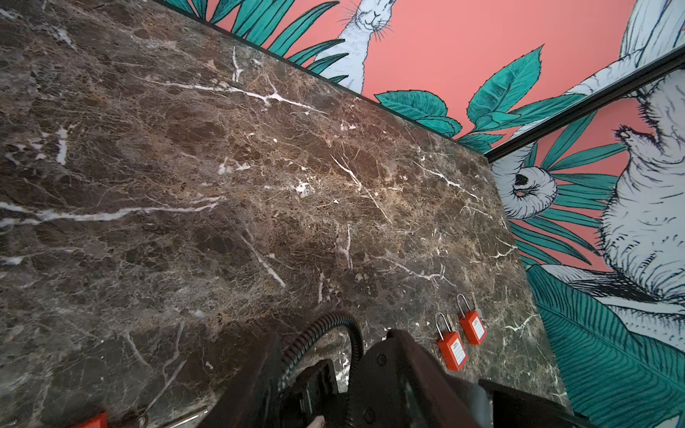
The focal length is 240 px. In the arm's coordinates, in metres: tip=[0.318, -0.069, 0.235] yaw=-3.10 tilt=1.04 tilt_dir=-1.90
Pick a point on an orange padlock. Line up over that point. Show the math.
Orange padlock: at (450, 345)
Spot straight below the gripper: (225, 340)
Gap right in the image ≈ 0.362 m
Gap up in the image ≈ -0.010 m
Image right, in the arm's axes = (cos(yaw), sin(yaw)) = (cos(-3.10), sin(-3.10)) = (-0.999, -0.042)
Image up, in the arm's axes = (-sin(yaw), cos(yaw)) = (0.042, -0.999)
Move = gap right · image right + gap up · image up = 0.362 · (-0.999, -0.042) + (-0.010) · (0.042, -0.999) = (-0.362, -0.005) m
Target = tip + move = (0.318, -0.069) + (-0.362, -0.005) = (-0.044, -0.074) m
Distance to move = √((-0.362)² + (-0.005)²) = 0.362 m
Lined up before moving (within 0.02 m)? 0.362 ≥ 0.02, so no
